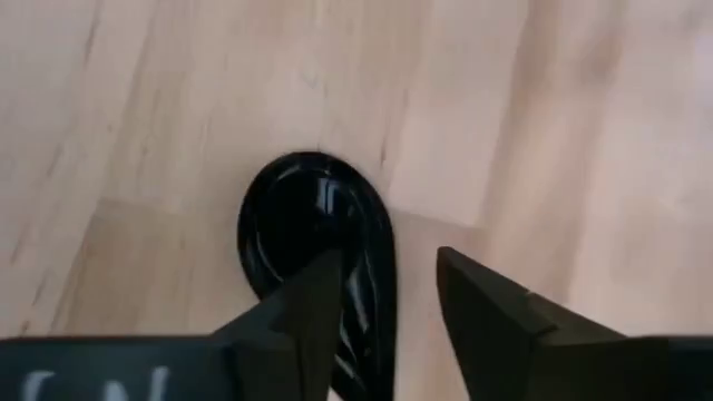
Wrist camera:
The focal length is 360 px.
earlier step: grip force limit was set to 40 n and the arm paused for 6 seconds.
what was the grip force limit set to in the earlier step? the grip force limit was set to 40 n.
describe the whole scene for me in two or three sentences a shiny black object with a rounded end, like a small dish or spoon rest, lies on a light wooden surface. two dark gripper fingers reach in from the bottom edge, with the left one overlapping part of the object in view. the rest of the surface looks empty.
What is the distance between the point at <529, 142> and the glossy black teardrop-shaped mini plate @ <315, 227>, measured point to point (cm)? Around 9.4 cm.
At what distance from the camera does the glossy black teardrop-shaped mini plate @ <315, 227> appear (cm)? 11.2 cm from the camera.
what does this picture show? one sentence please it shows a robot gripper's dark, open fingers over a light wood surface where a glossy black, rounded dish-like item is lying.
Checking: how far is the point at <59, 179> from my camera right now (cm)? The point at <59, 179> sits about 10.5 cm away.
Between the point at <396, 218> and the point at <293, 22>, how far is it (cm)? Best guess: 7.6 cm.
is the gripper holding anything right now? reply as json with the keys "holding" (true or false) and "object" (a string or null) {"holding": false, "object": null}
